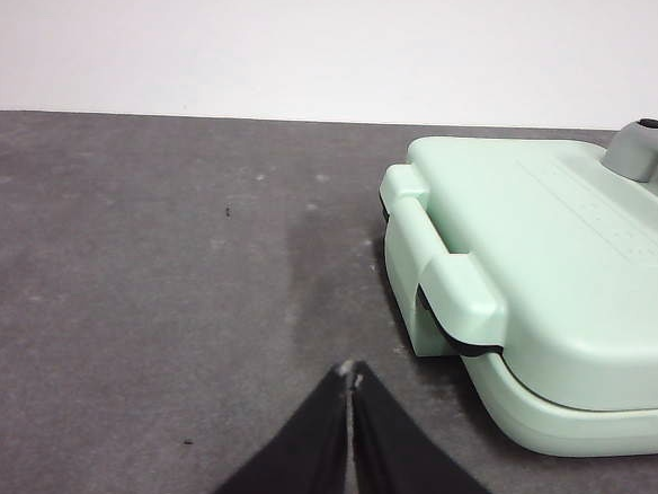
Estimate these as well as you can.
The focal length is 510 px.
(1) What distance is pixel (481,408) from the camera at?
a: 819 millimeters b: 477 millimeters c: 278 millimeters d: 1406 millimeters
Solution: c
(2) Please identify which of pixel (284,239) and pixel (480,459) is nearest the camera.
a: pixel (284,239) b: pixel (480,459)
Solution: b
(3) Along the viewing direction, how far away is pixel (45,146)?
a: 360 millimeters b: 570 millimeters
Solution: b
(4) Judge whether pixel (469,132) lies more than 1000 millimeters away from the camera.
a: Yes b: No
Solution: b
